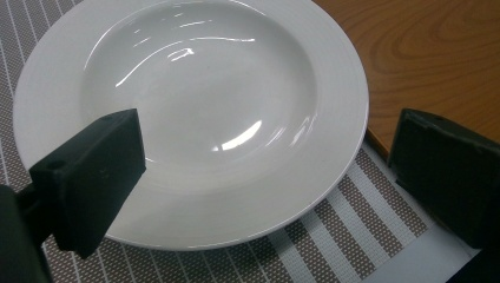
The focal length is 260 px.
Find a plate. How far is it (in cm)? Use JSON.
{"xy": [195, 111], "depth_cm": 18.1}
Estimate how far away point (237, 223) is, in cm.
12.5
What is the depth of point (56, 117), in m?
0.153
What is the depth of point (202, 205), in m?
0.133
